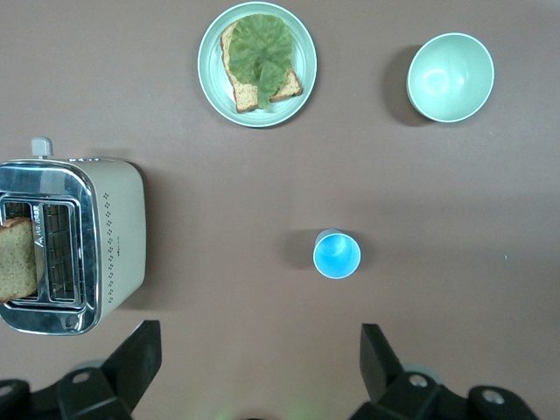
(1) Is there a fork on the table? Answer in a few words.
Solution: No, there's no fork.
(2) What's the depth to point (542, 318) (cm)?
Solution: 65.5 centimetres.
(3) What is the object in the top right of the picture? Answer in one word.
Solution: Bowl
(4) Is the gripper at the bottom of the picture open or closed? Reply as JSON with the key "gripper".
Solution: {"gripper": "open"}
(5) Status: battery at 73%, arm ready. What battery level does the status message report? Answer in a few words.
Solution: 73%
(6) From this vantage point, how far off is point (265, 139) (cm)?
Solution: 60.7 centimetres.
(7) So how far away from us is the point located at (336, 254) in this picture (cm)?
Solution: 61.8 centimetres.
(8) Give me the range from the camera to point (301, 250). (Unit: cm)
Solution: 64.1 centimetres.
